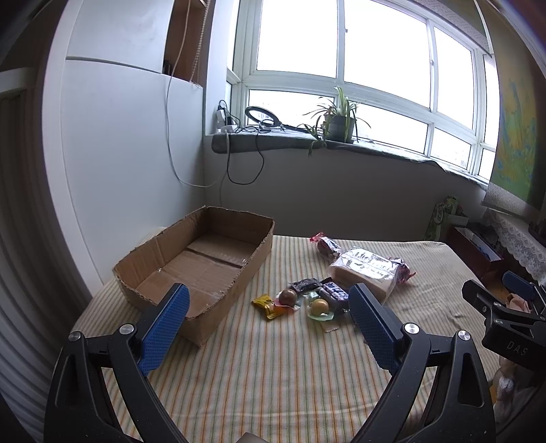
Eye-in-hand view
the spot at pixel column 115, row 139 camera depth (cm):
29.3
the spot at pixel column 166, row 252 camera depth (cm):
35.1
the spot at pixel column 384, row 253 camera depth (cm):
42.9
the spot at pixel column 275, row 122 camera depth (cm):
127.2
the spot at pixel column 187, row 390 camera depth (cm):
16.4
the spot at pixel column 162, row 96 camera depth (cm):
41.6
